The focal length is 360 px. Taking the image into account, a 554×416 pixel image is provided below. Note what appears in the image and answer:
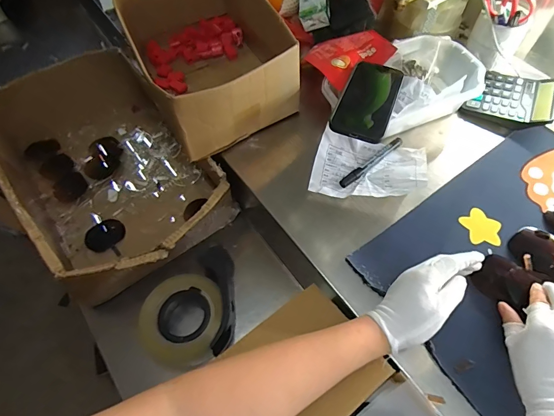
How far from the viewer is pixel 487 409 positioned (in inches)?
14.87

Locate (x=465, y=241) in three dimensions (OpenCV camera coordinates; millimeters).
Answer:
(260, 46, 478)

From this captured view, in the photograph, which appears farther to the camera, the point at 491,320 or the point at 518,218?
the point at 518,218

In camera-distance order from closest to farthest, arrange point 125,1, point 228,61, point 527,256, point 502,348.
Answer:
point 502,348
point 527,256
point 125,1
point 228,61

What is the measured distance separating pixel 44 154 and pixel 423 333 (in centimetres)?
75.5

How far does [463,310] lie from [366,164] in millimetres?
237

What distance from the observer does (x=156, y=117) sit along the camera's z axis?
0.773m

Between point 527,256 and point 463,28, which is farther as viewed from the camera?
point 463,28

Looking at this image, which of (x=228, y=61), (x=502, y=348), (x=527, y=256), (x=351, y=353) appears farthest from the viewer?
(x=228, y=61)

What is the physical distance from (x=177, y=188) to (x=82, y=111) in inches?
13.48

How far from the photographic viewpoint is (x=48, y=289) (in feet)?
5.204

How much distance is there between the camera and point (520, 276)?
437 mm

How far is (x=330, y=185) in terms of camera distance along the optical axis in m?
0.524

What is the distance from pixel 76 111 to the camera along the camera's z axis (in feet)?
2.734

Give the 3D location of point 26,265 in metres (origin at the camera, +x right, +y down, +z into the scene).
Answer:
(-1.033, 0.230, 1.582)

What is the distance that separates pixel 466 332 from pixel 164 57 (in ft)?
2.241

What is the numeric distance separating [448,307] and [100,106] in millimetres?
856

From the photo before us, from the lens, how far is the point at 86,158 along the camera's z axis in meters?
0.722

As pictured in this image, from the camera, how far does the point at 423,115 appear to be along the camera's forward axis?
55.7 cm

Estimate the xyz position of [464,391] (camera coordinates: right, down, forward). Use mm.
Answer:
(206, 199, 391)

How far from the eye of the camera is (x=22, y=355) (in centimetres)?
120.0

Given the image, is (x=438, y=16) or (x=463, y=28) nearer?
(x=438, y=16)

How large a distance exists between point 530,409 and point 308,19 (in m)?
0.676
